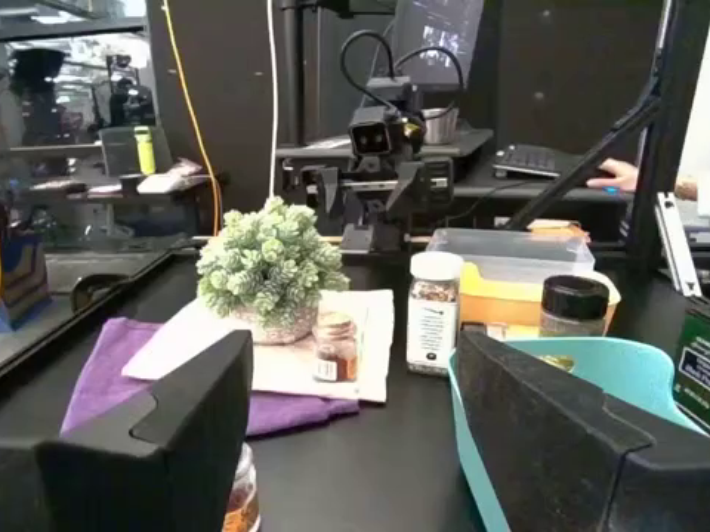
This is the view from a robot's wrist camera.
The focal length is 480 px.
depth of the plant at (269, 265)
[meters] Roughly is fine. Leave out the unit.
0.44
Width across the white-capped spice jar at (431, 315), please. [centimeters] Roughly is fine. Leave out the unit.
4
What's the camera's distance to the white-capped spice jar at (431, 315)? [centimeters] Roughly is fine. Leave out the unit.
42
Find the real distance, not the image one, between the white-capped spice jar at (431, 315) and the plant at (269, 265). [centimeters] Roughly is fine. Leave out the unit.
15
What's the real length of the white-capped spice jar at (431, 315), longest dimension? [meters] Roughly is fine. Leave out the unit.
0.11
